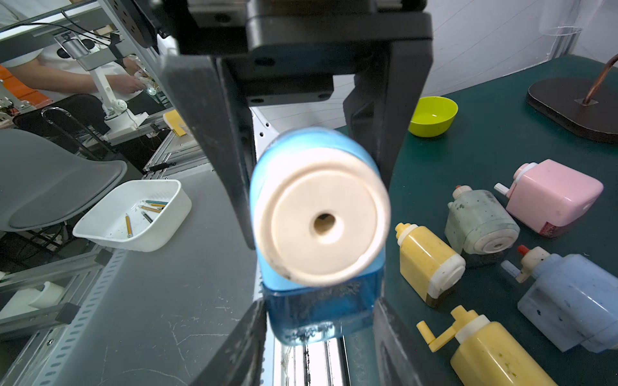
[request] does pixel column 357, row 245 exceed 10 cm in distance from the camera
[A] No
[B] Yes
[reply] A
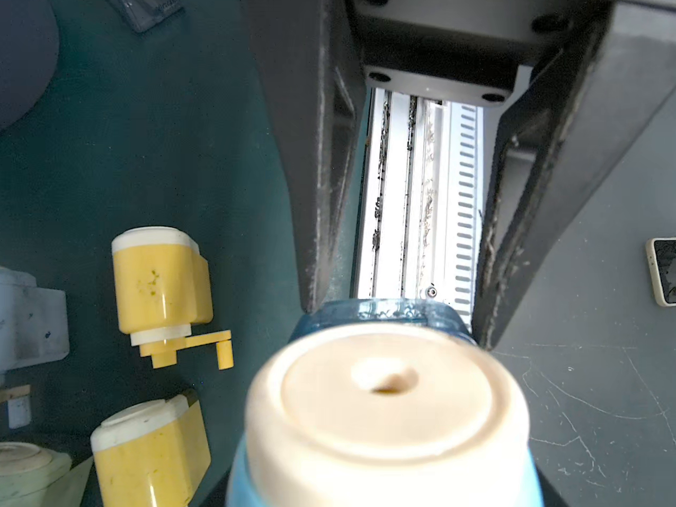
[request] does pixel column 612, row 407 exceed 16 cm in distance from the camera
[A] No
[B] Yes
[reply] B
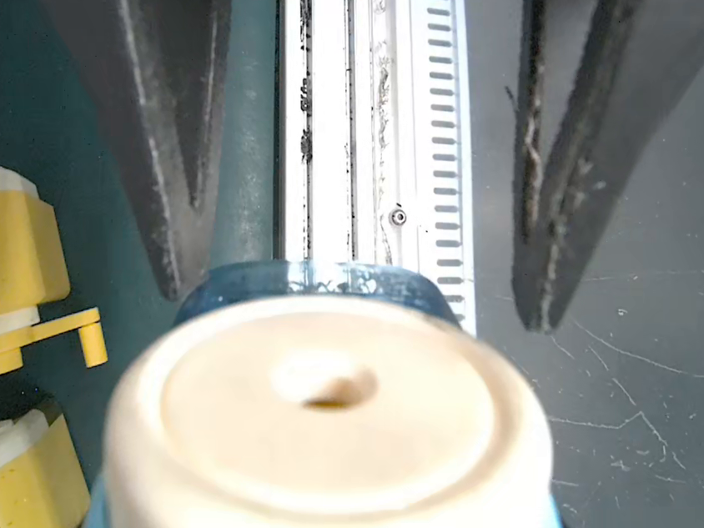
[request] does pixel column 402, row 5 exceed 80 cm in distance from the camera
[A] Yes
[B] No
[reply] B
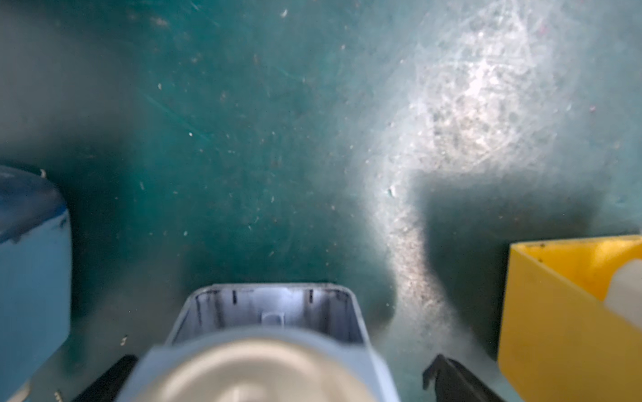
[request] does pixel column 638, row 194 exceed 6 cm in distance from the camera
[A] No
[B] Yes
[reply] B
